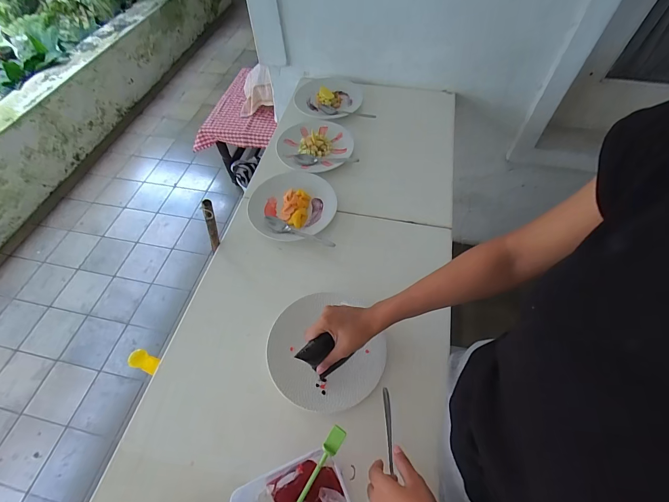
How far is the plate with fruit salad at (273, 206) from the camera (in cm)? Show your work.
Edges: (247, 206), (337, 206)
True span ≈ 21.3 cm
Span in the image = 337 - 247 = 90 px
Focal length ≈ 320 px
Depth = focal length × true span / span in the image = 320 × 21.3 / 90 = 75.7 cm
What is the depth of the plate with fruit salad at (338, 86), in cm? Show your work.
Edges: (293, 98), (362, 98)
True span ≈ 22.1 cm
Span in the image = 362 - 293 = 69 px
Depth = focal length × true span / span in the image = 320 × 22.1 / 69 = 102.5 cm
